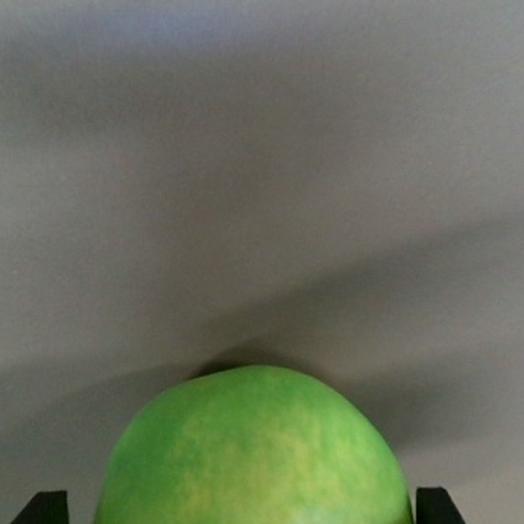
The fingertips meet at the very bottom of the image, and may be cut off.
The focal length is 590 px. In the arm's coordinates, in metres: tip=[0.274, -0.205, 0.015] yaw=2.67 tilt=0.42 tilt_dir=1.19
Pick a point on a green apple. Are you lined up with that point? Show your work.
Green apple: pixel (255, 515)
Going straight down, the gripper lands at: (243, 433)
Gap right in the picture ≈ 0.004 m
Gap up in the picture ≈ 0.032 m, ignoring height (the point only appears below the landing spot because of the viewpoint)
Picture right, in the arm's axes = (cos(yaw), sin(yaw)) = (cos(2.67), sin(2.67)) = (-0.891, 0.454)
Picture up, in the arm's axes = (-sin(yaw), cos(yaw)) = (-0.454, -0.891)
Move = gap right × picture right + gap up × picture up = 0.004 × (-0.891, 0.454) + 0.032 × (-0.454, -0.891) = (-0.018, -0.027) m
New position = tip + move = (0.274, -0.205) + (-0.018, -0.027) = (0.256, -0.232) m
Length of the move = √((-0.018)² + (-0.027)²) = 0.032 m
Lined up (within 0.02 m)? 0.032 ≥ 0.02, so no
